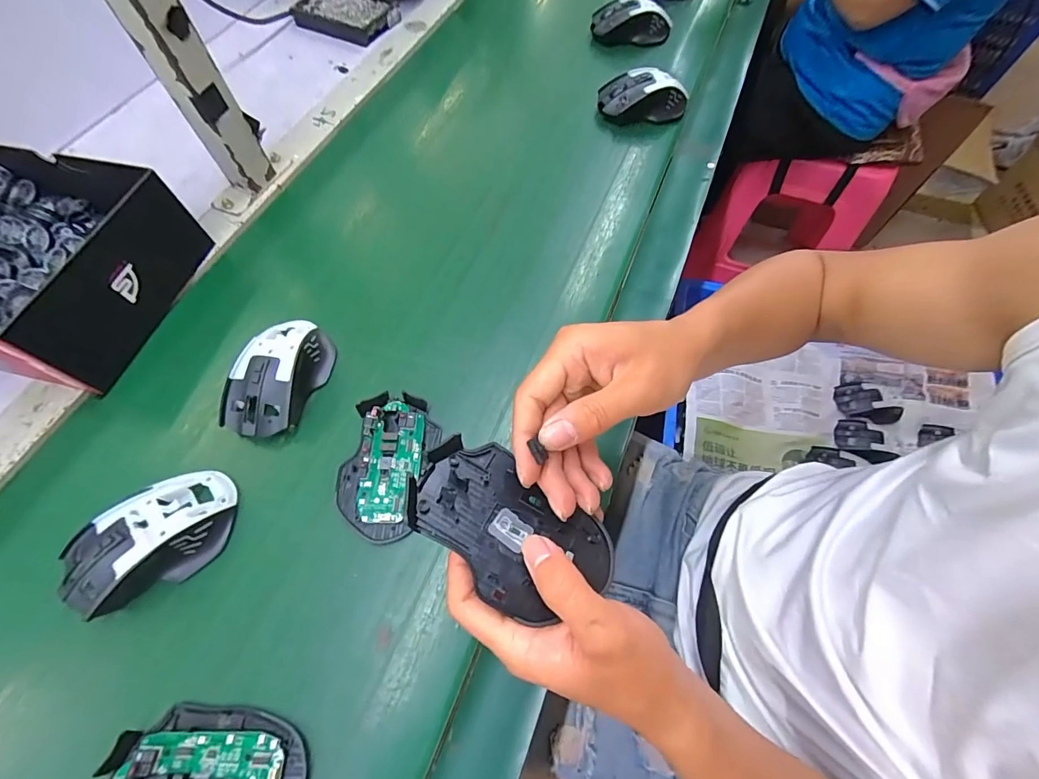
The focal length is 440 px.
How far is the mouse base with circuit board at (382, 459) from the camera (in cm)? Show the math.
Edges: (410, 394), (363, 536)
Physical size ≈ 11.8 cm
Size in pixels = √((410 - 363)² + (536 - 394)²) = 150 px
Depth = focal length · physical size / size in pixels = 440 · 11.8 / 150 = 34.6 cm
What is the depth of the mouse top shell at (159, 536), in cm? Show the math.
Edges: (58, 589), (238, 499)
Physical size ≈ 14.4 cm
Size in pixels = √((238 - 58)² + (589 - 499)²) = 201 px
Depth = focal length · physical size / size in pixels = 440 · 14.4 / 201 = 31.5 cm
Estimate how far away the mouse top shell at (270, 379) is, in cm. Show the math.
Edges: (314, 323), (237, 434)
Physical size ≈ 11.5 cm
Size in pixels = √((314 - 237)² + (434 - 323)²) = 135 px
Depth = focal length · physical size / size in pixels = 440 · 11.5 / 135 = 37.5 cm
